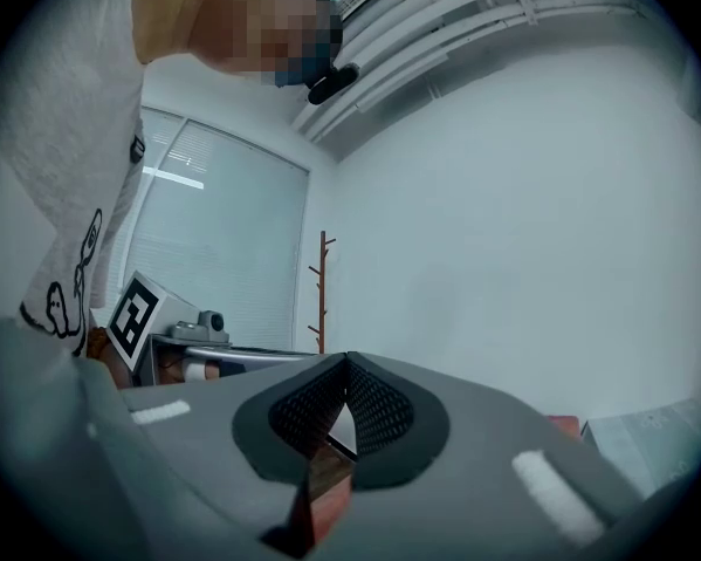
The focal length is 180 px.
Input: Where in the image can you see a coat rack?
Output: x=321, y=285
